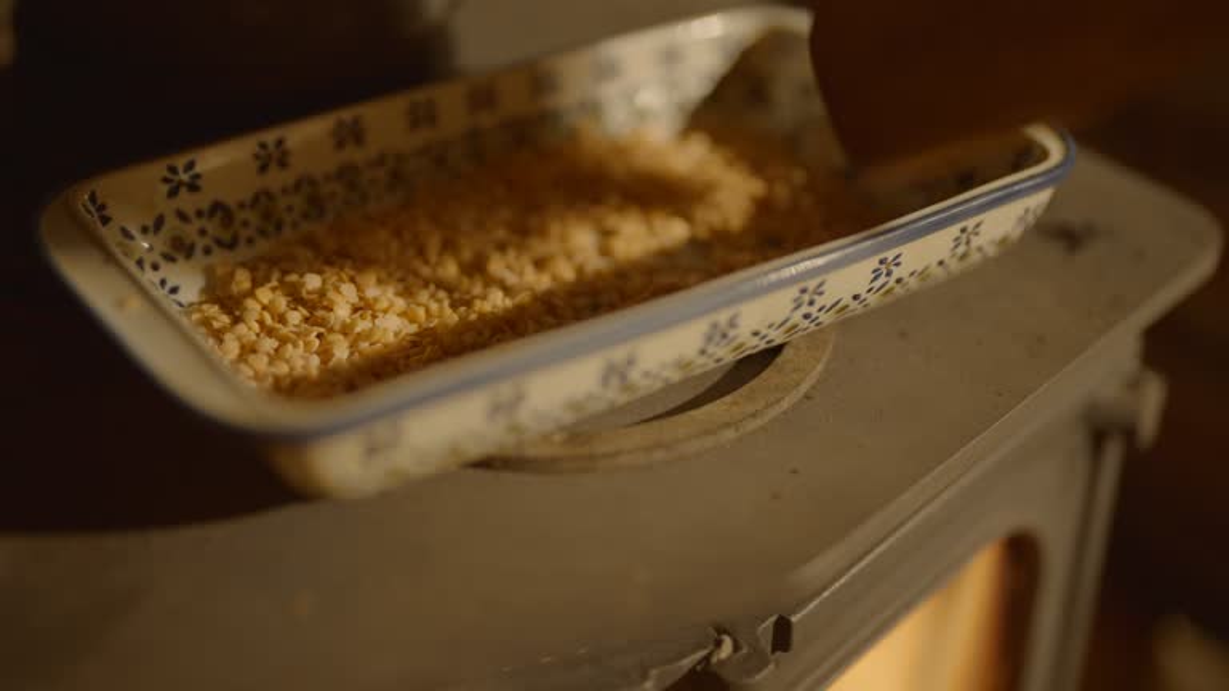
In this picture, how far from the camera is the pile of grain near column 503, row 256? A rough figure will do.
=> 514mm
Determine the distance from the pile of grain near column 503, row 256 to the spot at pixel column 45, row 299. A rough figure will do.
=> 147mm
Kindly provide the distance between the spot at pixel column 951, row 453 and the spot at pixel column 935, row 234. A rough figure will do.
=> 63mm
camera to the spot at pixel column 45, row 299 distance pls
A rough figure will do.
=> 520mm
